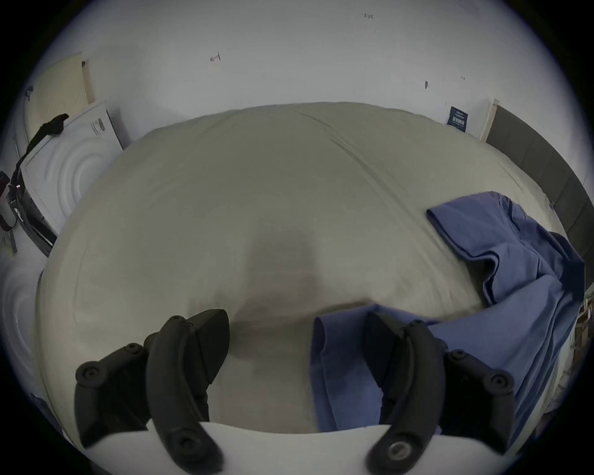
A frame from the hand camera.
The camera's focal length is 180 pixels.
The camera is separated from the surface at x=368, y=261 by 0.12 meters.
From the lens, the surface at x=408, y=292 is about 0.10 meters away.
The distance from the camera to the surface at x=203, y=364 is 0.06 meters.
